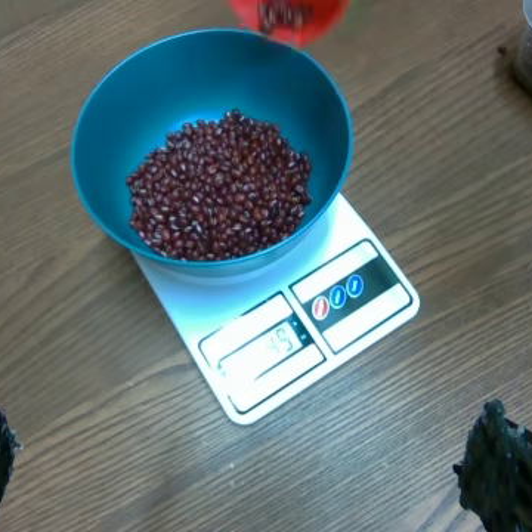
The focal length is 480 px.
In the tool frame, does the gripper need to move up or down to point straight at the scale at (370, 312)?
down
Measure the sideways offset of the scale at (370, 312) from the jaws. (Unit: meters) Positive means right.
+0.08
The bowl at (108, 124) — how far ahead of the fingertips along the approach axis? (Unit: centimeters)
25
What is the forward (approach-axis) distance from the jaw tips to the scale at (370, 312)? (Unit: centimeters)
21
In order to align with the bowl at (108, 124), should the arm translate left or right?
left
